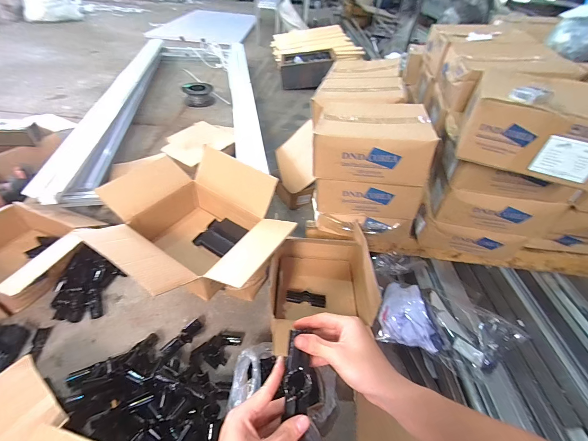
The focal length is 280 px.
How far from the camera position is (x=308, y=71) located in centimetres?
236.4

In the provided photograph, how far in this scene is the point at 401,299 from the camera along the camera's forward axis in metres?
0.845

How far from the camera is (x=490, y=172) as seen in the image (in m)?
0.706

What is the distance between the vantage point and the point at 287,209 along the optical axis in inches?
50.88

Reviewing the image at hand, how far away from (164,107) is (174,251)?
1504mm

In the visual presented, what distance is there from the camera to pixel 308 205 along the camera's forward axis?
124.1cm

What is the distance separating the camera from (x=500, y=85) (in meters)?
0.727

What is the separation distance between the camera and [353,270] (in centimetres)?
100.1

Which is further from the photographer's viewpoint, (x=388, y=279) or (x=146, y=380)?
(x=388, y=279)

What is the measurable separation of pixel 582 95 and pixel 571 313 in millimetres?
685

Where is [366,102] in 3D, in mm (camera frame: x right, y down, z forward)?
(237, -387, 910)

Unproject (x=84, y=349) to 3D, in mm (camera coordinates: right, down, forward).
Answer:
(-618, 381, 809)

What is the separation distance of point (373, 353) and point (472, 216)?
0.661 m

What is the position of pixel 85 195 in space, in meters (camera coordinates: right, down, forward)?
(-0.876, -0.103, 1.155)

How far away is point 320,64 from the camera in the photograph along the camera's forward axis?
2.336m

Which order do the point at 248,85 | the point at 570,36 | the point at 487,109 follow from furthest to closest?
1. the point at 248,85
2. the point at 570,36
3. the point at 487,109

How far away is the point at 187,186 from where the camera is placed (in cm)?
100.1

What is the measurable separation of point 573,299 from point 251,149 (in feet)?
4.479

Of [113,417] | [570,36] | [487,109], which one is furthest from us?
[570,36]

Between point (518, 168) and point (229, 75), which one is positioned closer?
point (518, 168)

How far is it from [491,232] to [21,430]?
4.107 ft

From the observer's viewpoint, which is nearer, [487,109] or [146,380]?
[487,109]

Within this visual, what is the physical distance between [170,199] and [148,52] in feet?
6.468
